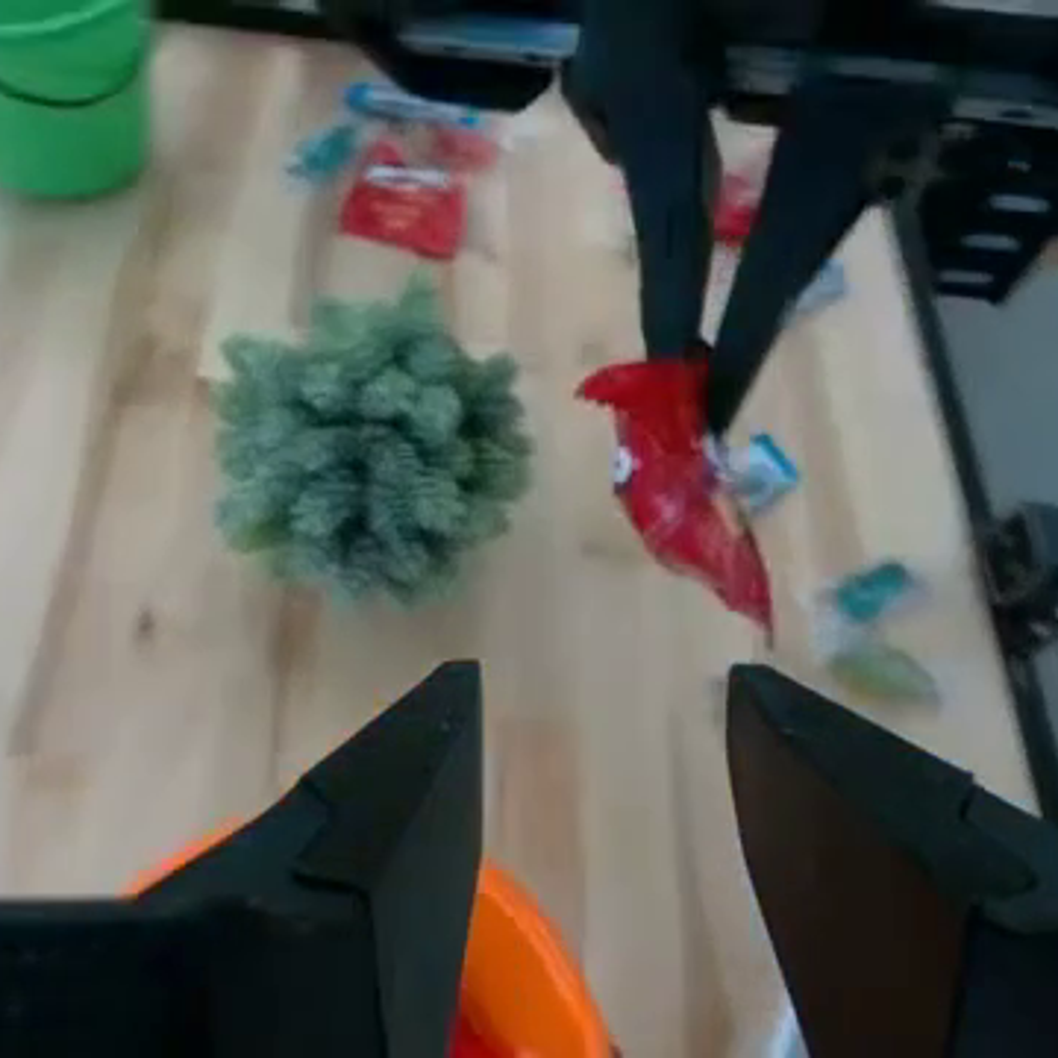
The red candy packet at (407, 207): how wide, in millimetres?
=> About 75 millimeters.
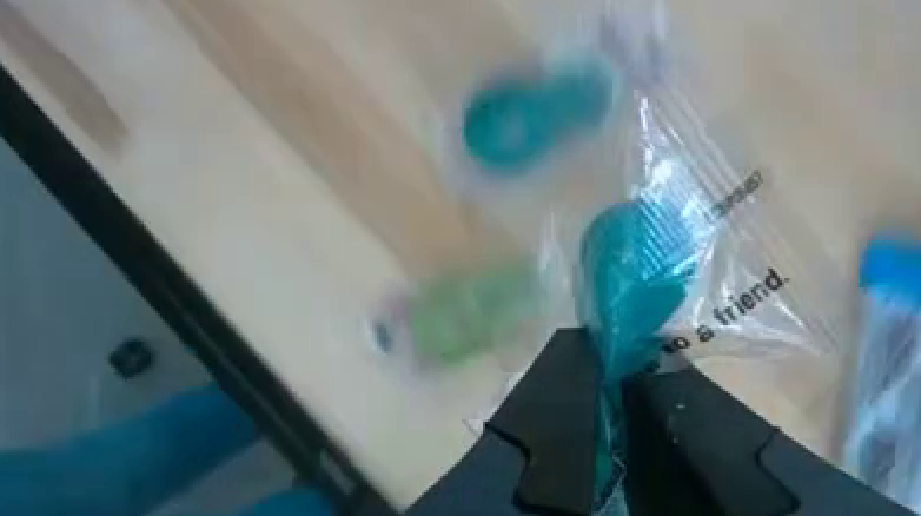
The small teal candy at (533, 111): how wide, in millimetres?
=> About 23 millimeters.
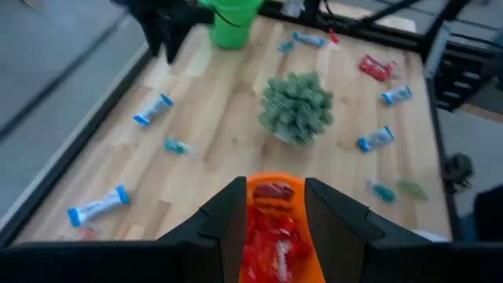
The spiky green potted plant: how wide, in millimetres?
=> About 126 millimeters.
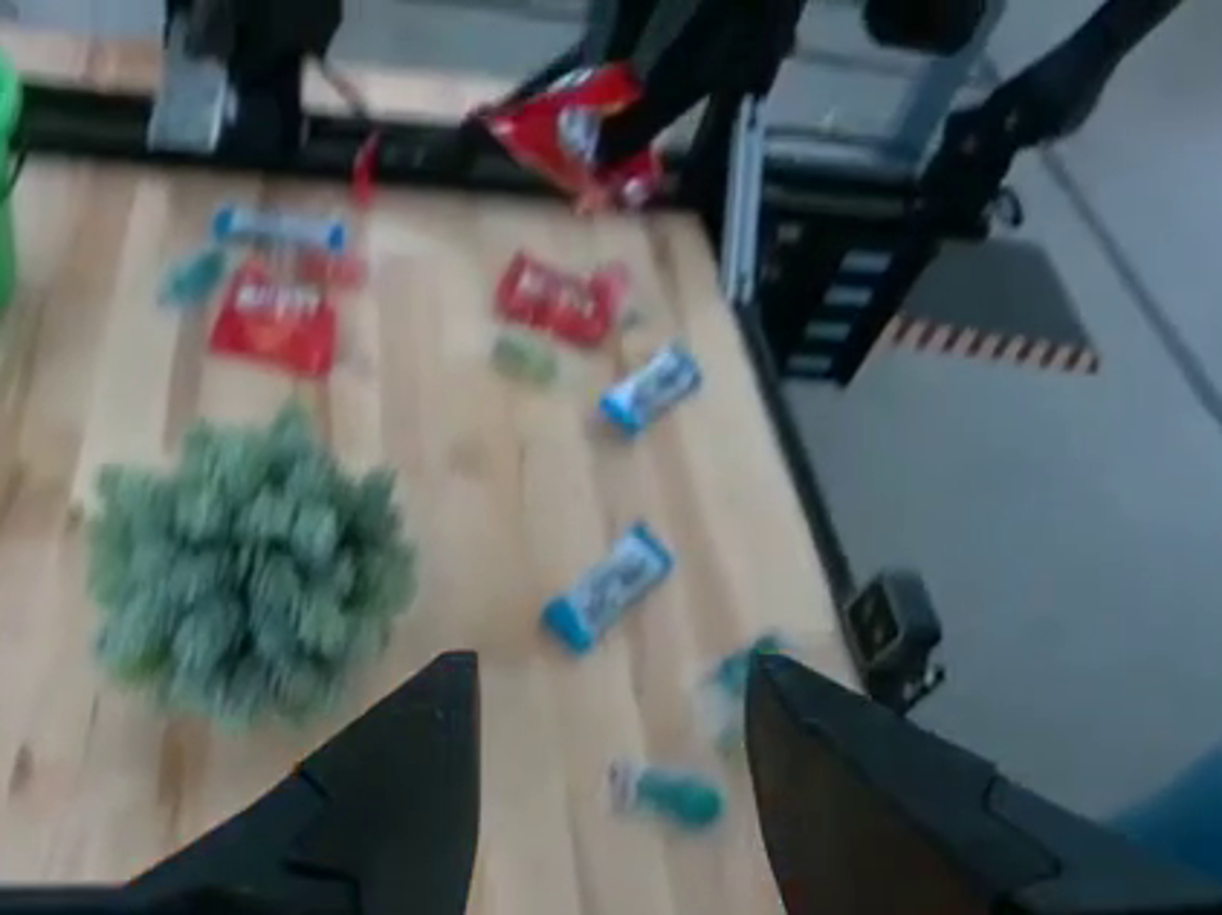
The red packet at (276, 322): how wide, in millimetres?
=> About 76 millimeters.
